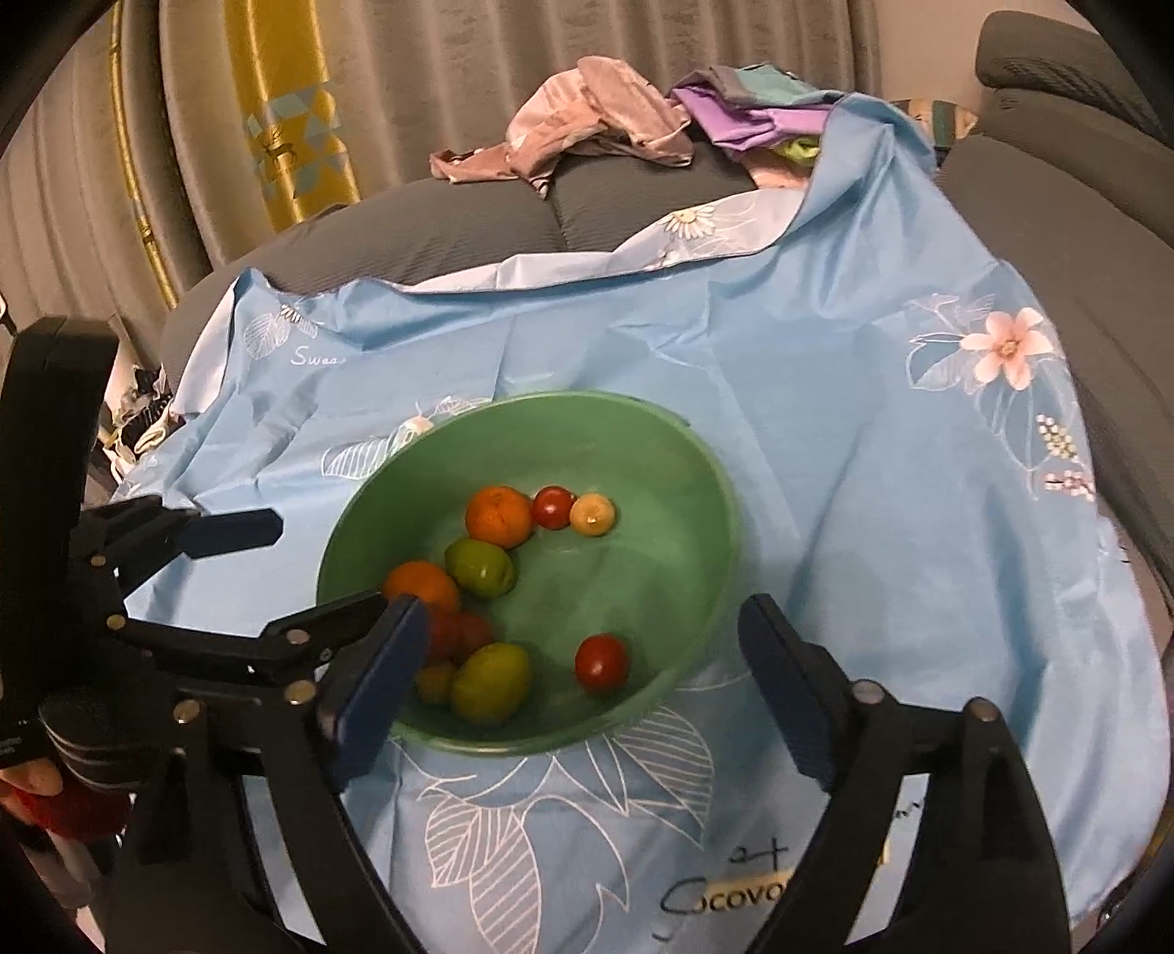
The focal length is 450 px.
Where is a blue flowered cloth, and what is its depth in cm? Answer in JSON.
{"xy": [874, 379], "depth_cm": 35.5}
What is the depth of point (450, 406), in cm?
39.3
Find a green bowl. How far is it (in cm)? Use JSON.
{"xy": [654, 581], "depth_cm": 24.8}
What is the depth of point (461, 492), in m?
0.28
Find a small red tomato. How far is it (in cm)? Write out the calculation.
Pixel: (601, 660)
Edges: (574, 664), (629, 664)
Size in pixels = 629 - 574 = 55 px
Actual size: about 2.6 cm
Distance = focal length * actual size / size in pixels = 450 * 2.6 / 55 = 21.3 cm
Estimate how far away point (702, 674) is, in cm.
20.7
